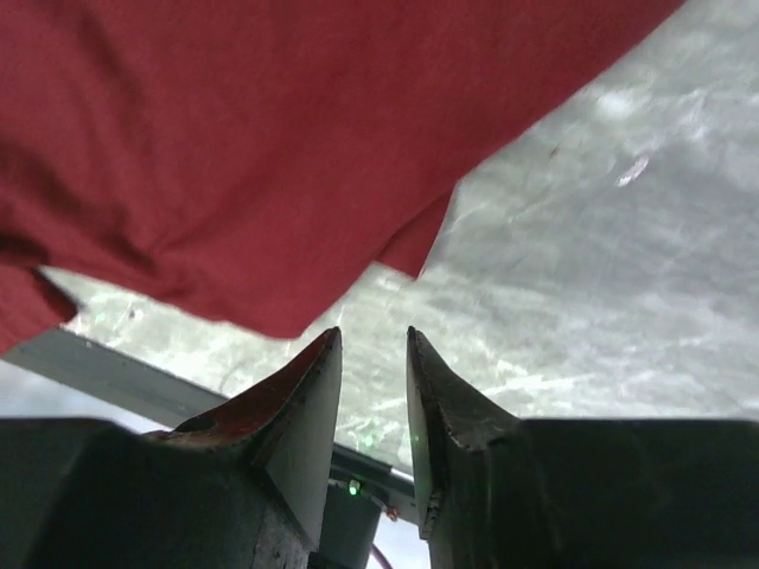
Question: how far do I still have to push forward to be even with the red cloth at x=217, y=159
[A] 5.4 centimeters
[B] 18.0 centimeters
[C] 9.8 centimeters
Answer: A

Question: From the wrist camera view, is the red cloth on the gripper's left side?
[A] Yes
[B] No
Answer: A

